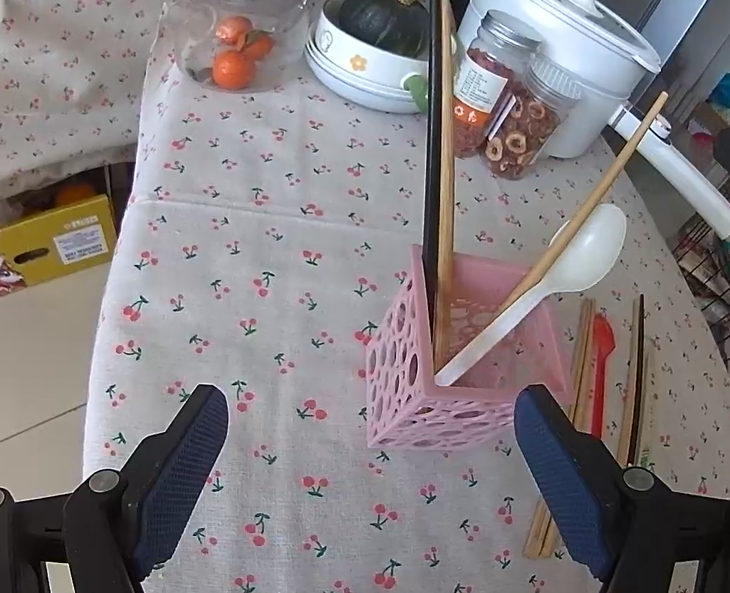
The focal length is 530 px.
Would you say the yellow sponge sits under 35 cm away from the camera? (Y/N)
I don't see any yellow sponge in this image.
Depth-wise, which is further back, the surface at (x=297, y=412) or the red utensil? Use a full sentence.
Out of the surface at (x=297, y=412) and the red utensil, the one further from the camera is the red utensil.
What's the depth to the surface at (x=506, y=500)? Use a full sentence.
The surface at (x=506, y=500) sits 25.1 cm from the camera.
Find the white spoon and give the pixel.
(x=570, y=263)
Say which is nearer to the lens: the surface at (x=248, y=116) or the surface at (x=149, y=220). Use a full sentence.
In this photo, of the surface at (x=248, y=116) and the surface at (x=149, y=220), the one closer to the camera is the surface at (x=149, y=220).
